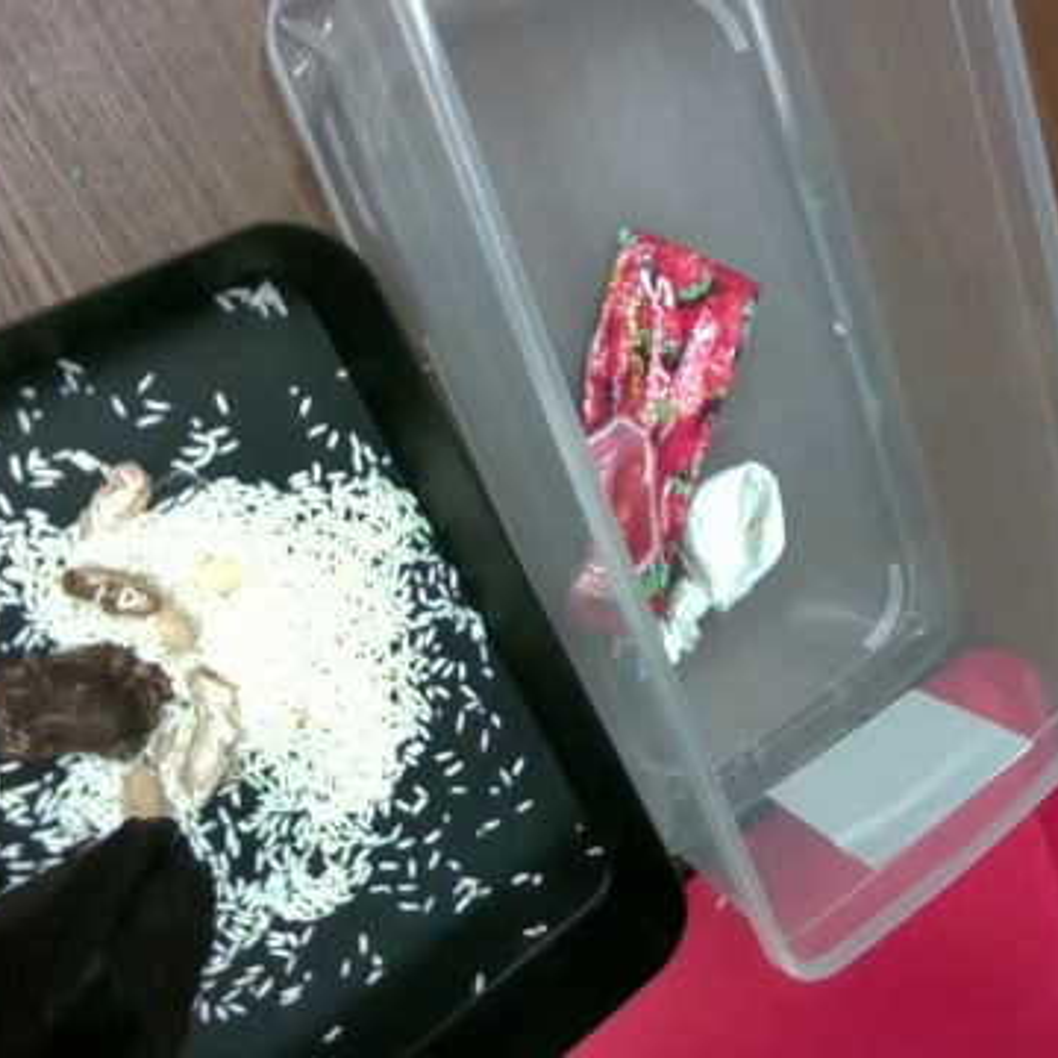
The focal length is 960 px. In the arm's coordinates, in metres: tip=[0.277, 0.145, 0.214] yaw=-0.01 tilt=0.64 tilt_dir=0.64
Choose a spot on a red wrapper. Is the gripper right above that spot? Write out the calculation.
Red wrapper: at (680, 298)
Spot straight below the gripper: (285, 583)
Offset right in the picture ≈ 0.130 m
Offset up in the picture ≈ 0.093 m
Picture right, in the arm's axes = (cos(yaw), sin(yaw)) = (cos(-0.01), sin(-0.01)) = (1.000, -0.010)
Picture up, in the arm's axes = (-sin(yaw), cos(yaw)) = (0.010, 1.000)
Move = offset right * picture right + offset up * picture up = 0.130 * (1.000, -0.010) + 0.093 * (0.010, 1.000) = (0.131, 0.092) m
Target = tip + move = (0.277, 0.145) + (0.131, 0.092) = (0.408, 0.237) m
Length of the move = sqrt(0.131^2 + 0.092^2) = 0.160 m
Lined up (within 0.02 m)? 0.160 >= 0.02, so no
